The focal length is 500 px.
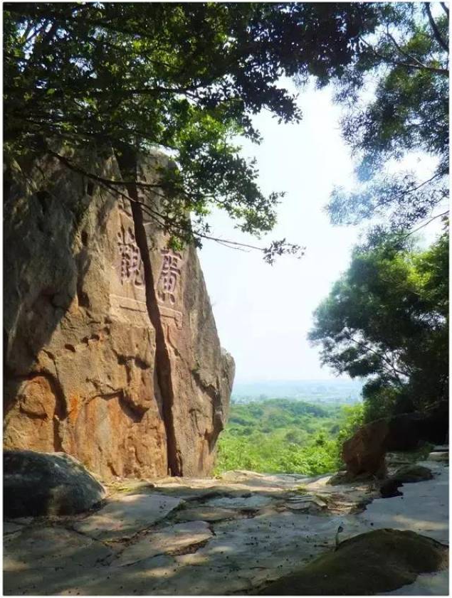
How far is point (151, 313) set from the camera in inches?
308

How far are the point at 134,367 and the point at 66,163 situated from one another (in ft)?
9.85

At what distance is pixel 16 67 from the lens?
430 cm

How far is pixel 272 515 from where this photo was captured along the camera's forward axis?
162 inches

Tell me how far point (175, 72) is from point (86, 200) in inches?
110

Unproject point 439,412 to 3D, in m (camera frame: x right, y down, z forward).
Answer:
(2.78, 1.48, 6.48)

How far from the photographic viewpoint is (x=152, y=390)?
7.57 meters

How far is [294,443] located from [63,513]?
2276 centimetres

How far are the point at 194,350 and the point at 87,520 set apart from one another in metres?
4.78

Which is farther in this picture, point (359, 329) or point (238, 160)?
point (359, 329)

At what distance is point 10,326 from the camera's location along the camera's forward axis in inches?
206

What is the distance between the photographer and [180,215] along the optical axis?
20.1 feet

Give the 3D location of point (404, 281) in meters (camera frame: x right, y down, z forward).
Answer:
(3.90, -0.37, 10.86)

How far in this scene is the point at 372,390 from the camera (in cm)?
1372

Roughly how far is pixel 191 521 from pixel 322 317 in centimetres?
1191

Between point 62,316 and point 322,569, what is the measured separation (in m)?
4.57

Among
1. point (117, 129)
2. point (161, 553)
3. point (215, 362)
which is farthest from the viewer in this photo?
point (215, 362)

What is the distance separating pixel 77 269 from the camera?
6358mm

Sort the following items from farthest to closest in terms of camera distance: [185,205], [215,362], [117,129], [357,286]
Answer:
[357,286]
[215,362]
[185,205]
[117,129]

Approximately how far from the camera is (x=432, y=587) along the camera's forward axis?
89.6 inches

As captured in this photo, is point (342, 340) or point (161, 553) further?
point (342, 340)

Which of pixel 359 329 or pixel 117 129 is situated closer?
pixel 117 129

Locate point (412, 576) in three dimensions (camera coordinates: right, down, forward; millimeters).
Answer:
(883, 1315, 2355)
